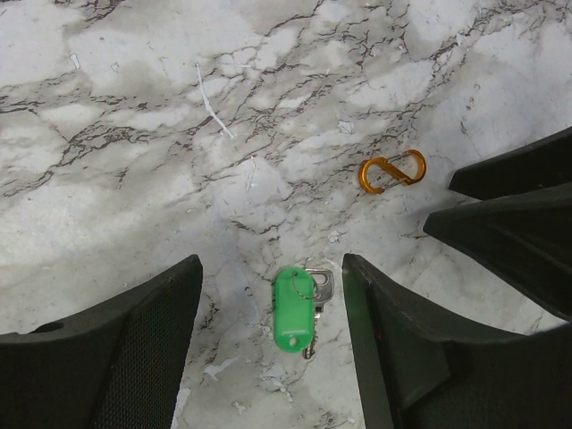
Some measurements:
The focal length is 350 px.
Along the camera's viewing axis, the green-tagged key at (294, 309) is 196 mm out.
In camera coordinates, the spot at pixel (154, 262) has a depth of 175 mm.
Looking through the camera, the spot at pixel (33, 190) is about 156 mm away.
